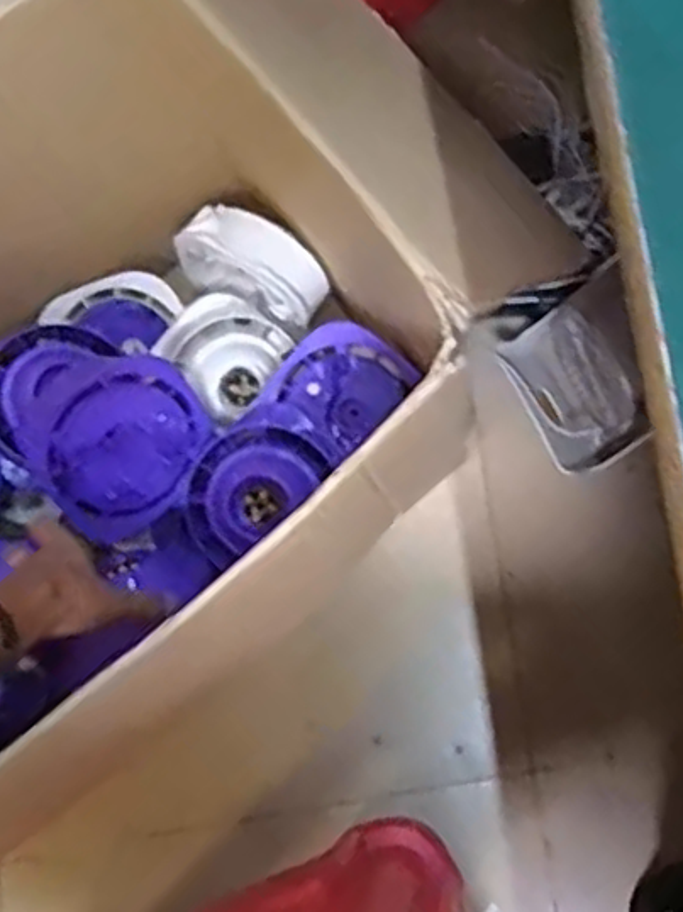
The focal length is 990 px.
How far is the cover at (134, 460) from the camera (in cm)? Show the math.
Edge pixels: (48, 495), (188, 383)
Actual span ~ 15.5 cm
Span in the image = sqrt((188 - 48)**2 + (495 - 383)**2) = 179 px
Distance from the camera = focal length * actual span / span in the image = 990 * 15.5 / 179 = 85.7 cm
